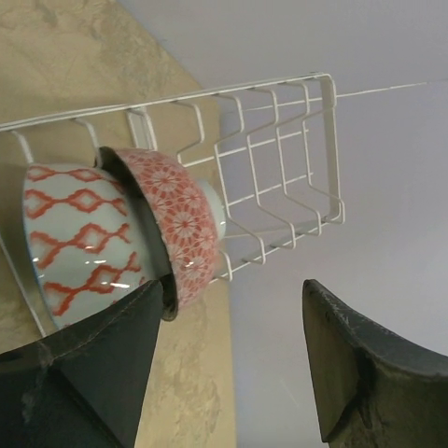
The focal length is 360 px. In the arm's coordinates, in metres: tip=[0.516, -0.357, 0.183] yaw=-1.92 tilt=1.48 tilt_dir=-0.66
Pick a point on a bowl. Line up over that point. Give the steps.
Bowl: pixel (186, 205)
Where the gripper would land: (71, 298)
Offset right in the picture ~ 0.024 m
Offset up in the picture ~ 0.054 m
Picture right, in the arm's axes = (cos(yaw), sin(yaw)) = (cos(-1.92), sin(-1.92)) = (-0.342, -0.940)
Picture up, in the arm's axes = (-sin(yaw), cos(yaw)) = (0.940, -0.342)
Move = offset right * picture right + offset up * picture up = 0.024 * (-0.342, -0.940) + 0.054 * (0.940, -0.342) = (0.043, -0.041) m
Target = tip + move = (0.516, -0.357) + (0.043, -0.041) = (0.559, -0.398) m
Distance to move = sqrt(0.043**2 + (-0.041)**2) = 0.059 m
Lined up before moving (within 0.02 m)? 0.059 >= 0.02, so no
